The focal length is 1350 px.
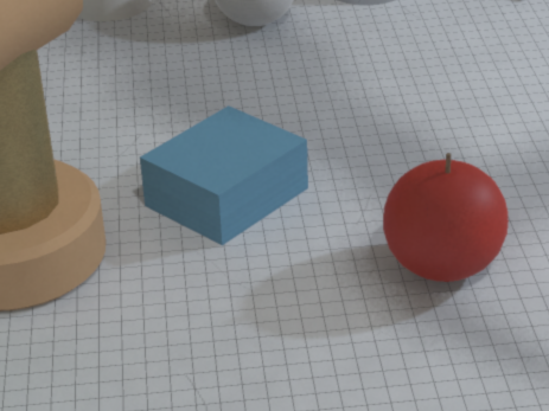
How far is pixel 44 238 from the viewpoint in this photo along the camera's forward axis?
0.65 metres

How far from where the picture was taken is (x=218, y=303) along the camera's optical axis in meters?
0.66

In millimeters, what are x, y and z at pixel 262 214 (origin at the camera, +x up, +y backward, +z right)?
(-5, -720, -6)

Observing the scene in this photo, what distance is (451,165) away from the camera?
65.6 centimetres

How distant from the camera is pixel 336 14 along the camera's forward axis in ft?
3.01

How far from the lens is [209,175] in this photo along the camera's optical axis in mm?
700

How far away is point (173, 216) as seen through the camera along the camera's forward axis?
2.364 ft

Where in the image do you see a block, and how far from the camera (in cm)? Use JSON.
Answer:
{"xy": [224, 174], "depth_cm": 70.0}

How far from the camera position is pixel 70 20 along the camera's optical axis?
2.090ft

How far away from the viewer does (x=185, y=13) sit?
0.93 metres
